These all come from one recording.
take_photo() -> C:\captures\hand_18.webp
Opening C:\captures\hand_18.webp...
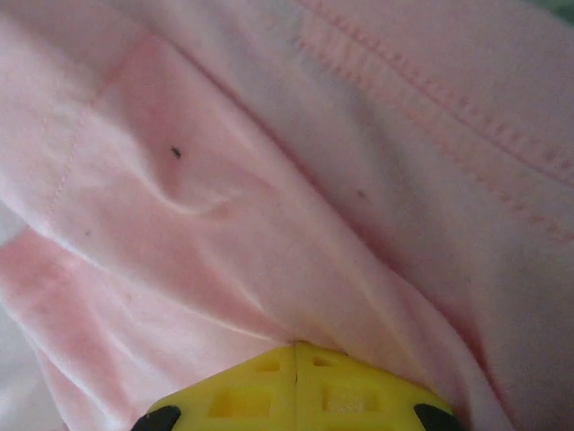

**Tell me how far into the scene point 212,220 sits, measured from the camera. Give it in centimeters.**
9.8 cm

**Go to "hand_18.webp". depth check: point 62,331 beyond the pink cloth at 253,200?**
yep

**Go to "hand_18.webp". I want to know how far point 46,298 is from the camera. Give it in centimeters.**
14.6 cm

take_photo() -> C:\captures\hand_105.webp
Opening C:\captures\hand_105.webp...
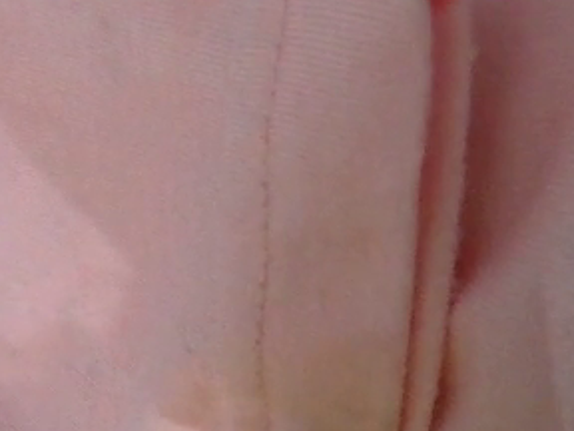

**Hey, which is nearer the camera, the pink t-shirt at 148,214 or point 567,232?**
point 567,232

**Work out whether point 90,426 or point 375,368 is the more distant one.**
point 90,426

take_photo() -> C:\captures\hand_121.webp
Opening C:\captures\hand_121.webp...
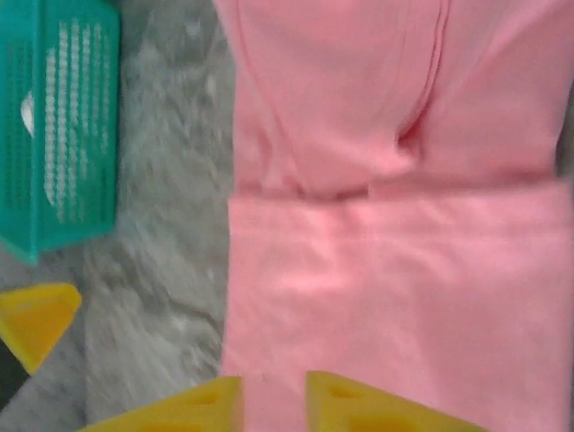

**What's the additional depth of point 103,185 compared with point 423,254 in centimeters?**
30.2 cm

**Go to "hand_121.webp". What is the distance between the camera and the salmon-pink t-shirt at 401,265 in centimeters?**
23.9 cm

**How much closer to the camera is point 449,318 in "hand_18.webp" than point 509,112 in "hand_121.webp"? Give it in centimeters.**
12.2 cm

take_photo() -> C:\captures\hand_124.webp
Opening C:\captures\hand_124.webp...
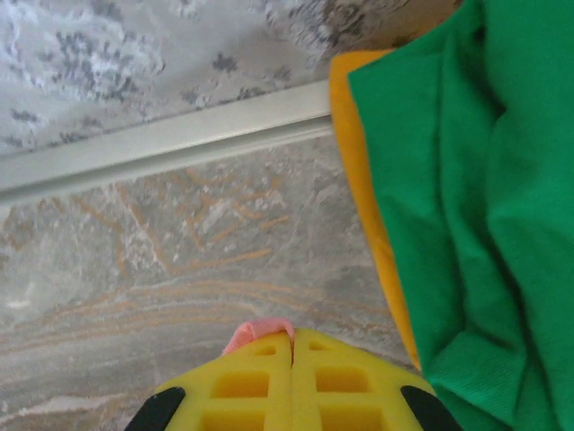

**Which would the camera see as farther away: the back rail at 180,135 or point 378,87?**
the back rail at 180,135

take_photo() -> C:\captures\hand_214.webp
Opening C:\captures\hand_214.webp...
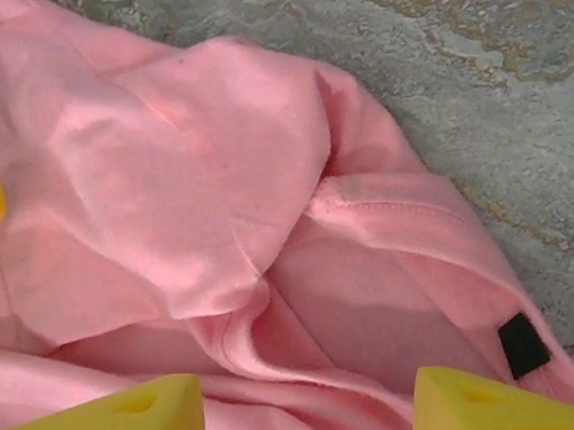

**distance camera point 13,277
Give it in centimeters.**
27.3 cm

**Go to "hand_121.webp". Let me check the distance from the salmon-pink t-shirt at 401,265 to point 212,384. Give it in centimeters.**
17.3 cm

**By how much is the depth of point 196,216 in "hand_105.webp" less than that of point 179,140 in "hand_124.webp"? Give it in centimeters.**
9.3 cm

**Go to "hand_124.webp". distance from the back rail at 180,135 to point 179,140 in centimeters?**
0.4 cm

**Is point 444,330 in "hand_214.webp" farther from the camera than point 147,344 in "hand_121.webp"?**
nope

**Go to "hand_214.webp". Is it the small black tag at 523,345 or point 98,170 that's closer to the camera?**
the small black tag at 523,345

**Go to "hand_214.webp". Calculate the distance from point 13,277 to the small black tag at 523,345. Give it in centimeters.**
22.2 cm

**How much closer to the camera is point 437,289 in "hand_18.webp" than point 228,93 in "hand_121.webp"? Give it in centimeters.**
29.3 cm

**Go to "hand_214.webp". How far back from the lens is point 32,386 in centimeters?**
24.6 cm

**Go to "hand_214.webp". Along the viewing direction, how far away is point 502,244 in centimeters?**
19.3 cm

